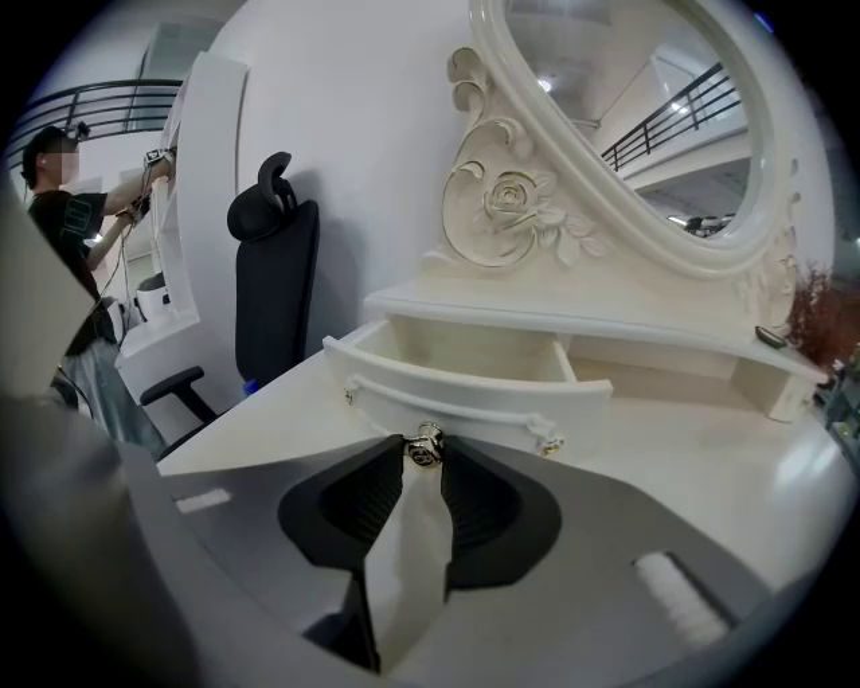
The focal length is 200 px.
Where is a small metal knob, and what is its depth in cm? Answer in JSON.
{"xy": [425, 448], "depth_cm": 8.5}
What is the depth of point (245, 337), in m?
0.482
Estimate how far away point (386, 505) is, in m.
0.068
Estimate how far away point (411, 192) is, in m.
0.308
